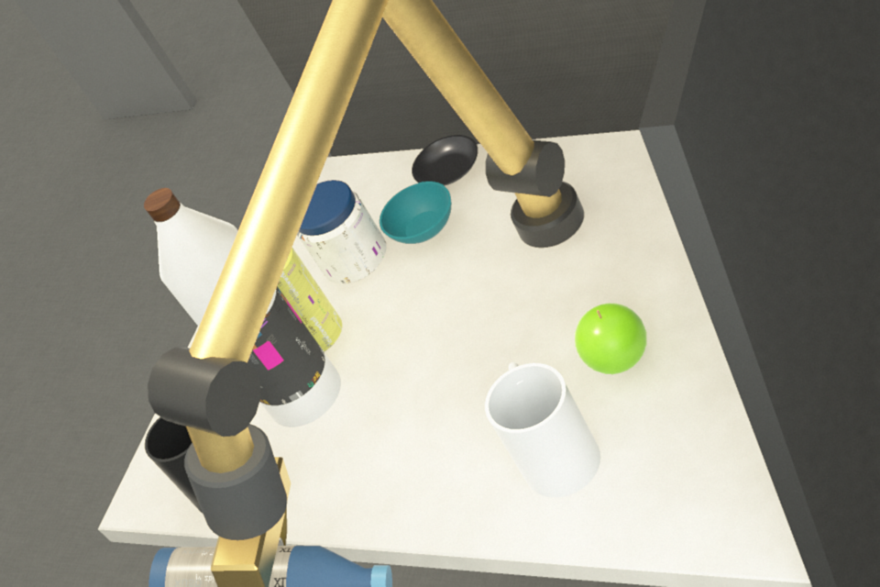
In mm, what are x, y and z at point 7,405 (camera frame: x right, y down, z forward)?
(-996, 259, 3045)

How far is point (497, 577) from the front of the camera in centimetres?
222.8

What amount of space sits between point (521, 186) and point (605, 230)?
0.370ft

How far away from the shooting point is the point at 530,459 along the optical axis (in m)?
1.189

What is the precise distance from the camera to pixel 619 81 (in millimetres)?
1623

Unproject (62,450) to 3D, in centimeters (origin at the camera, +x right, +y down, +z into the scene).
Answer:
(-81.9, 34.1, 286.8)

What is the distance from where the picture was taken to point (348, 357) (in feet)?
4.791

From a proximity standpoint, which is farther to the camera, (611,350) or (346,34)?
(611,350)

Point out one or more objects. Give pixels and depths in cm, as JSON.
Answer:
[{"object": "bowl", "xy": [416, 213], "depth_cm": 156.9}, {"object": "bottle", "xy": [282, 335], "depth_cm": 134.1}]

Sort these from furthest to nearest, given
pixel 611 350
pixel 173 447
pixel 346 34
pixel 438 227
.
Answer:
pixel 438 227, pixel 173 447, pixel 611 350, pixel 346 34

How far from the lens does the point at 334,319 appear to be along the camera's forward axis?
1.471m

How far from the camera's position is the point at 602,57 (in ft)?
5.252

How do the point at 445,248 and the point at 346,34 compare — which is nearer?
the point at 346,34

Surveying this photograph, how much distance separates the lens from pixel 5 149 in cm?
383.8

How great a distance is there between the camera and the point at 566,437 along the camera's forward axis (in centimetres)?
117.9

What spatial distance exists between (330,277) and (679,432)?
49.1cm

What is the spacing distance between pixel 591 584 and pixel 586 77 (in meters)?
0.904

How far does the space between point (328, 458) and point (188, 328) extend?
1.668m
